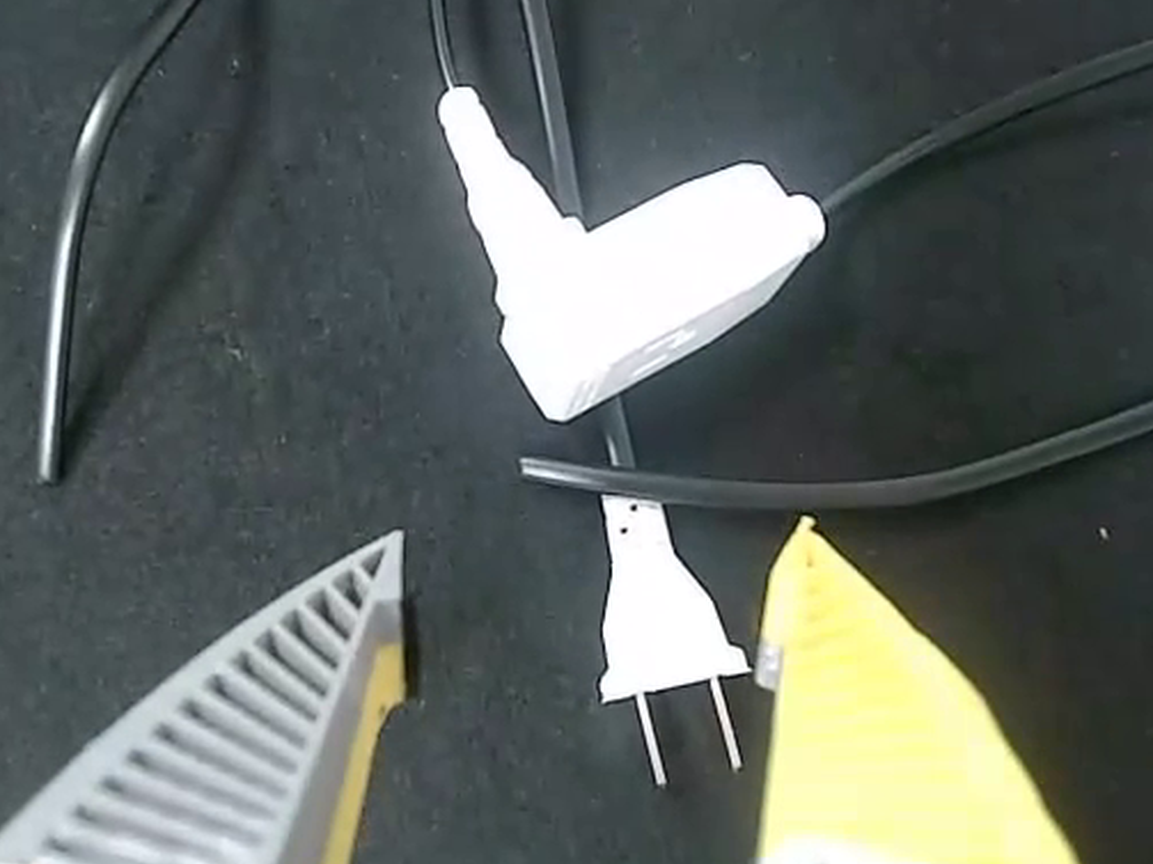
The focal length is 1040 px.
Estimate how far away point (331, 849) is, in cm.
9.5
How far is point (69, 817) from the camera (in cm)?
8.4
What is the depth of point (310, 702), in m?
0.099
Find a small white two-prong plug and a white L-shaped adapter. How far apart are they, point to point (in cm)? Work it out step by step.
Small white two-prong plug: at (672, 635), depth: about 17.8 cm
White L-shaped adapter: at (640, 280), depth: about 16.9 cm
Gap across the image: about 6.0 cm
Depth gap = 17.8 - 16.9 = 0.9 cm
Straight-line distance = sqrt(gap across the image^2 + depth gap^2) = sqrt(6.0^2 + 0.9^2) = 6.1 cm
